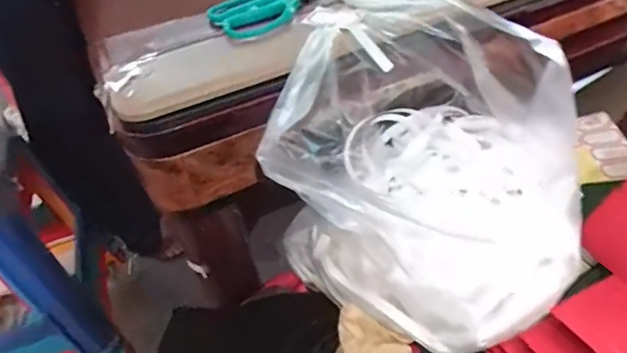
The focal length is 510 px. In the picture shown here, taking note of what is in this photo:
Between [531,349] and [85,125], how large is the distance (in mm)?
961

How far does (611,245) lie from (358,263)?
284 mm

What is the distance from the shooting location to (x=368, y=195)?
43.7 centimetres

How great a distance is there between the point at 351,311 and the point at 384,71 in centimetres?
22.7

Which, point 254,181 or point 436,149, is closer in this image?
point 436,149

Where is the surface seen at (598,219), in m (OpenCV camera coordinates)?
(0.309, 0.047, 0.530)

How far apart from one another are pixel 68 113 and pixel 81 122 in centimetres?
3.7

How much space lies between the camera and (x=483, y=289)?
0.426 meters

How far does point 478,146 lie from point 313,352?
245 mm

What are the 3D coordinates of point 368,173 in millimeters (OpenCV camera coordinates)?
(47, -3, 433)

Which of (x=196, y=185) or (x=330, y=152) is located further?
(x=196, y=185)

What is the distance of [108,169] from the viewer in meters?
1.268

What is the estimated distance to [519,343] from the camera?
42.1 cm

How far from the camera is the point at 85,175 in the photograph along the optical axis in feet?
4.111

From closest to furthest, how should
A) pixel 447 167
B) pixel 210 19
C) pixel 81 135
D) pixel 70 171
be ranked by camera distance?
pixel 447 167, pixel 210 19, pixel 81 135, pixel 70 171

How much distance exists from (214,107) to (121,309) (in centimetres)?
94.8

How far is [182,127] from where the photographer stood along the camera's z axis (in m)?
0.439

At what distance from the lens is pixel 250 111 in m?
0.453

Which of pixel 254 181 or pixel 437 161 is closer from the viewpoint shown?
pixel 437 161

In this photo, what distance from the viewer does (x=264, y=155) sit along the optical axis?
36.3 cm

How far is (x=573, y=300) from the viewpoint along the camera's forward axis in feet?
1.498

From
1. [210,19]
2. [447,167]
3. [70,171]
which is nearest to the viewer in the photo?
[447,167]

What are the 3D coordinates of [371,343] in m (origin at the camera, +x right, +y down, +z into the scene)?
(0.057, 0.163, 0.497)
